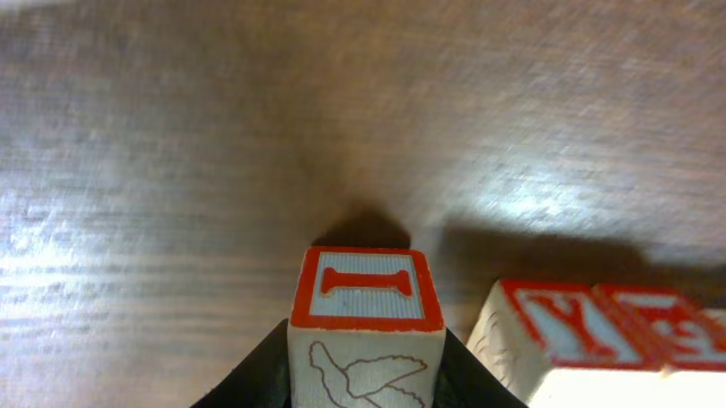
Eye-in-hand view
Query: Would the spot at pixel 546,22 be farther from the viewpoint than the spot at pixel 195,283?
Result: no
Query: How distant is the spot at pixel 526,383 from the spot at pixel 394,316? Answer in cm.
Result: ~3.9 centimetres
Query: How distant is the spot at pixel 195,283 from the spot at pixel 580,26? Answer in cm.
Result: ~10.6 centimetres
